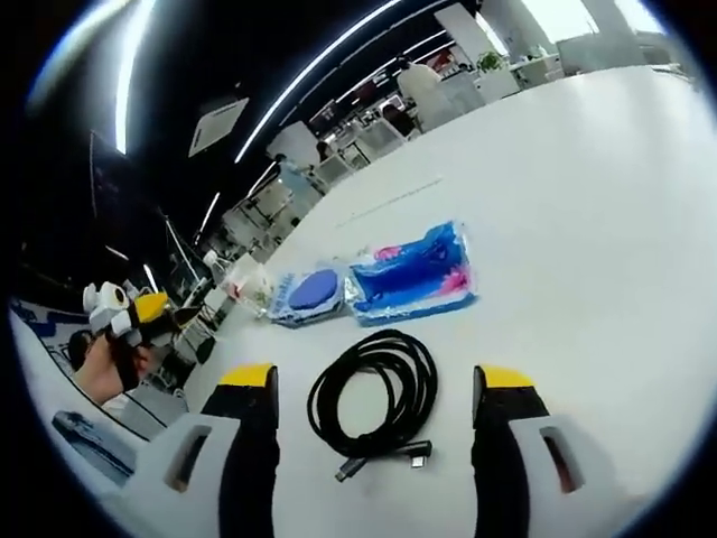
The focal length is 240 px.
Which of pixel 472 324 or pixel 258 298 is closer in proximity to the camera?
pixel 472 324

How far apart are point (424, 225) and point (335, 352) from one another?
0.649 feet

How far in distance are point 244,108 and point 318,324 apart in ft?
13.976

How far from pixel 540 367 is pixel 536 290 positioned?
0.195 feet

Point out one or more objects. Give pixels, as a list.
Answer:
- white table [605, 223]
- black cable [375, 400]

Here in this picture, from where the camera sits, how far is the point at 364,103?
9.648 feet

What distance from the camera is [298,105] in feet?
15.641

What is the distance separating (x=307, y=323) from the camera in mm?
317

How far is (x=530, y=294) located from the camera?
0.142 metres

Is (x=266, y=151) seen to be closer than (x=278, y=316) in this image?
No

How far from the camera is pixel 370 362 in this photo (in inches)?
7.32

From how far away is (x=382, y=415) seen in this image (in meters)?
0.146

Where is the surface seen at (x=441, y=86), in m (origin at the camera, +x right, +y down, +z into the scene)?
(0.460, -1.132, 1.168)

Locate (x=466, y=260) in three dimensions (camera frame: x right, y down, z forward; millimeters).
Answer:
(84, -1, 195)

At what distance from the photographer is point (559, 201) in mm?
175

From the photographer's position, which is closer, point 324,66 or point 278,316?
point 278,316

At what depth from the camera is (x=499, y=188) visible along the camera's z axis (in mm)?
260

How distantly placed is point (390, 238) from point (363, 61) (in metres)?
6.240
